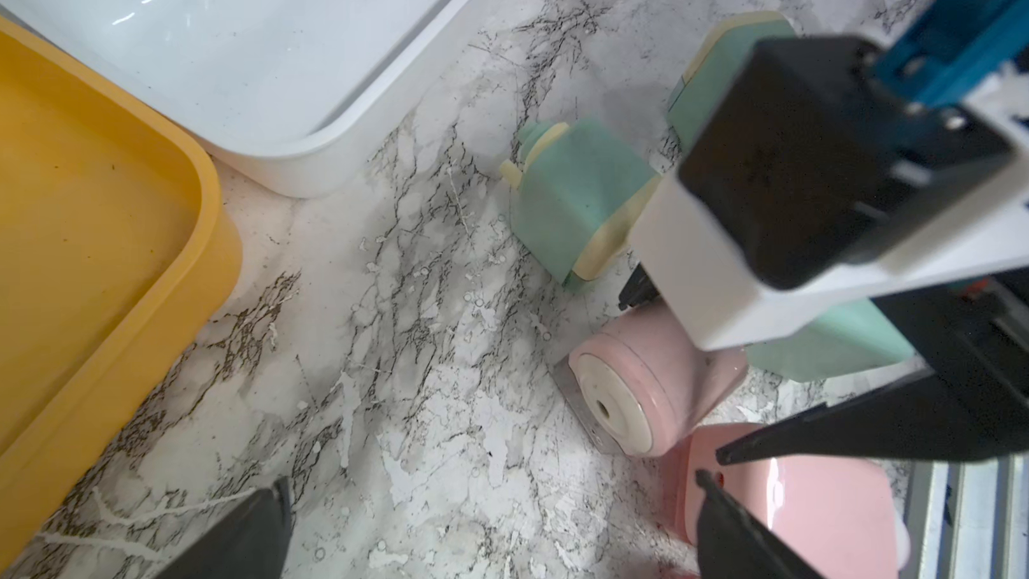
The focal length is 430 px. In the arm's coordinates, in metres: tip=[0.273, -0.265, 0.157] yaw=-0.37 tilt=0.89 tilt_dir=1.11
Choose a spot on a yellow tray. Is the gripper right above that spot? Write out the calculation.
Yellow tray: pixel (49, 253)
Going straight down, the gripper lands at: (452, 485)
Error right in the picture ≈ -0.235 m
Error up in the picture ≈ 0.116 m
Picture right, in the arm's axes = (cos(yaw), sin(yaw)) = (cos(-0.37), sin(-0.37)) = (0.932, -0.362)
Picture up, in the arm's axes = (-sin(yaw), cos(yaw)) = (0.362, 0.932)
Move = error right × picture right + error up × picture up = -0.235 × (0.932, -0.362) + 0.116 × (0.362, 0.932) = (-0.177, 0.193) m
Target = tip + move = (0.273, -0.265) + (-0.177, 0.193) = (0.096, -0.072) m
Length of the move = √((-0.177)² + 0.193²) = 0.262 m
Lined up (within 0.02 m)? 0.262 ≥ 0.02, so no
